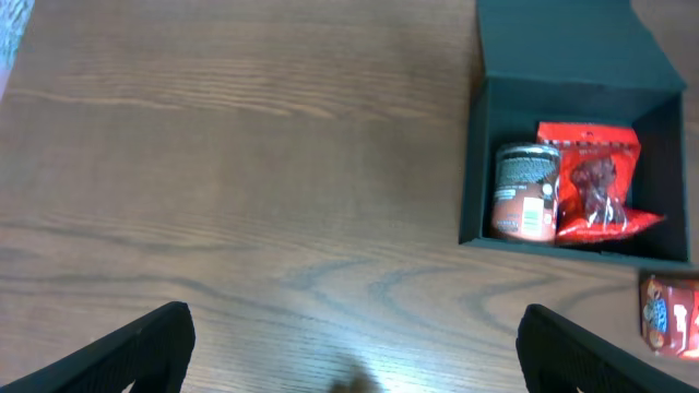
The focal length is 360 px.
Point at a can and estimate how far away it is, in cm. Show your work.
Location: (525, 198)
Opposite edges: (522, 240), (529, 144)
Size in the image = √((529 - 522)² + (240 - 144)²) = 96 px
True size ≈ 10.0 cm
Distance = focal length × true size / size in the image = 360 × 10.0 / 96 = 37.5 cm
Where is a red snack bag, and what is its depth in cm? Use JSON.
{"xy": [601, 147], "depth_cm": 39.8}
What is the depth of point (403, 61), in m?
0.482
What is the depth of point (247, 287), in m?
0.437
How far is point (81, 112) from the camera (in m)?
0.513
